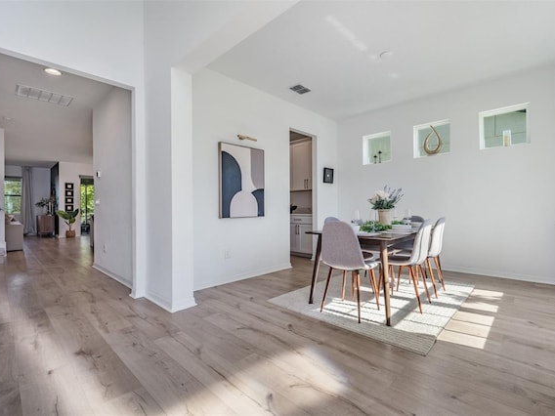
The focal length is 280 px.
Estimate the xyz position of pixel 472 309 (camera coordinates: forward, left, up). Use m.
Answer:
(2.65, -1.88, -0.97)

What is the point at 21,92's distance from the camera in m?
4.02

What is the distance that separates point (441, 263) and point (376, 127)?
2.57 metres

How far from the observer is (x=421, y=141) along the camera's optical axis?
15.1 feet

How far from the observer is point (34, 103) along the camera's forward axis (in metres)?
4.54

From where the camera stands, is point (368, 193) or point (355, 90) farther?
point (368, 193)

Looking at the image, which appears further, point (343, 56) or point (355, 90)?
point (355, 90)

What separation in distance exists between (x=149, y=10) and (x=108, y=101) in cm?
159

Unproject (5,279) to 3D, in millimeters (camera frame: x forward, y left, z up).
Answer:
(3988, 3691, -978)

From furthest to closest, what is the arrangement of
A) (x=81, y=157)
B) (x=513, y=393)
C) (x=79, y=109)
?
(x=81, y=157) → (x=79, y=109) → (x=513, y=393)

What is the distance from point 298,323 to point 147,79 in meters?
2.93

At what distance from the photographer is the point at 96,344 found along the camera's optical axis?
2084 millimetres

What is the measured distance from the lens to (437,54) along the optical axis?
315 centimetres

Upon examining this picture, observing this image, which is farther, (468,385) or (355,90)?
(355,90)

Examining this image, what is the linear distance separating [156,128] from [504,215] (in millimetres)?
4567

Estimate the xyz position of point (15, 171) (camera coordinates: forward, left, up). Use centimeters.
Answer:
(1086, 971, 136)

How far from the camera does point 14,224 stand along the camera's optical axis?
702 cm

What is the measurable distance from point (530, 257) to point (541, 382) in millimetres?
2812

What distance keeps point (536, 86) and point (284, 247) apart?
161 inches

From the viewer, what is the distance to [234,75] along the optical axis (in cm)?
378

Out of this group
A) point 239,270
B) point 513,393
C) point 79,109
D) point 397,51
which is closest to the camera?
point 513,393

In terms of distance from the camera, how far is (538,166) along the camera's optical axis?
355cm

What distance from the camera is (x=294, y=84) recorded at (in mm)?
3994
